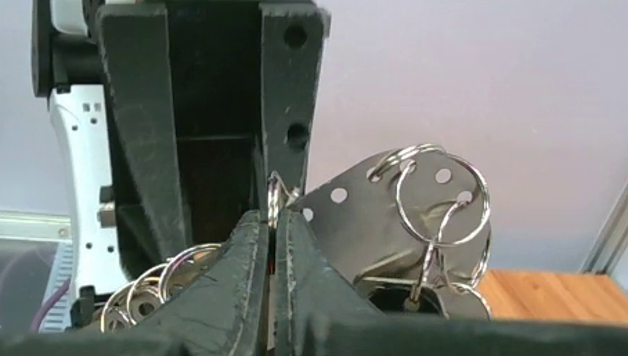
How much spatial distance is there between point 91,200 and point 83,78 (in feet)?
0.38

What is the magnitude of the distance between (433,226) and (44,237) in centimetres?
72.0

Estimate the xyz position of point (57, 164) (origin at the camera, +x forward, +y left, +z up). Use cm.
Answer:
(75.2, 33.5, 1.8)

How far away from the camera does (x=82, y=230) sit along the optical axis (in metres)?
0.49

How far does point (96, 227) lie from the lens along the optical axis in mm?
491

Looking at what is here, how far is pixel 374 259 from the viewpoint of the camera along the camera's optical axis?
147 millimetres

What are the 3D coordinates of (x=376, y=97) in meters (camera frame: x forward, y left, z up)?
(0.801, -0.083, 0.108)

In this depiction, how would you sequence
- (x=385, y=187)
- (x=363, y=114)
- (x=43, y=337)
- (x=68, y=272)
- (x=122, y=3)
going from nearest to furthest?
(x=43, y=337) < (x=385, y=187) < (x=122, y=3) < (x=68, y=272) < (x=363, y=114)

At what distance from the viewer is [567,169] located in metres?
0.92

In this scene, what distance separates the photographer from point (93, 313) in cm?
46.2

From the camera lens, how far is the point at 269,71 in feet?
0.61

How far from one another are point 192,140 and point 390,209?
0.09 metres

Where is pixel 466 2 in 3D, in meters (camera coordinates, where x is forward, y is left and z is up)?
(0.759, -0.193, 0.223)

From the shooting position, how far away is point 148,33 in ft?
0.57

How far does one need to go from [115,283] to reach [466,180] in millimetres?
397

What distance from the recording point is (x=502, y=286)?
89.6cm

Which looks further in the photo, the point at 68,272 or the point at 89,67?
the point at 68,272

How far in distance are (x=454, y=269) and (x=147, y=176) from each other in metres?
0.09

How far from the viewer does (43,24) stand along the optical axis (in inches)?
19.77

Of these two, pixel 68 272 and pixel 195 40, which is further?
pixel 68 272

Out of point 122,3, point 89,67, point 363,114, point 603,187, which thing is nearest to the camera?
point 122,3

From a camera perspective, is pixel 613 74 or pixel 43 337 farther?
pixel 613 74
